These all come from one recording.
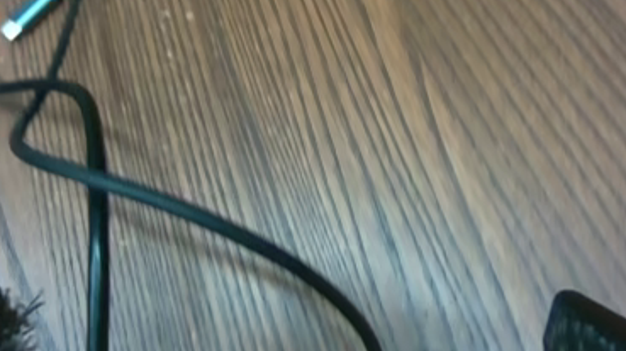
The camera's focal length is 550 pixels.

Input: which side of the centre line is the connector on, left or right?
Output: left
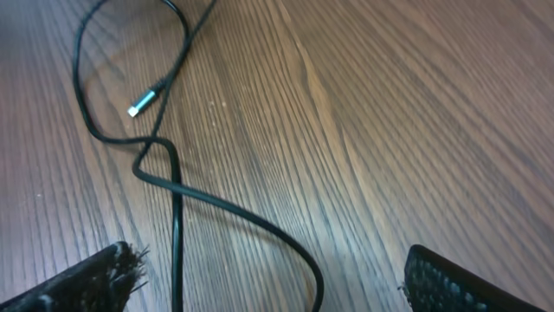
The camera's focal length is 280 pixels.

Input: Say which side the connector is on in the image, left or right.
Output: left
